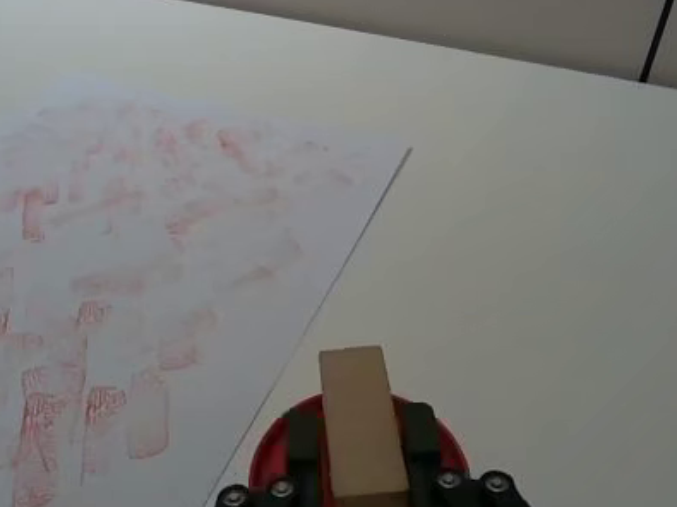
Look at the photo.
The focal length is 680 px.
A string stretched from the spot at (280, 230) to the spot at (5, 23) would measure 12 in.
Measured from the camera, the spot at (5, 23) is 18 in away.
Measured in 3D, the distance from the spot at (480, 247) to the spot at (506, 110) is 5 in.
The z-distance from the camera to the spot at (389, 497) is 6 in.
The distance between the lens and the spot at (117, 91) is 15 in.
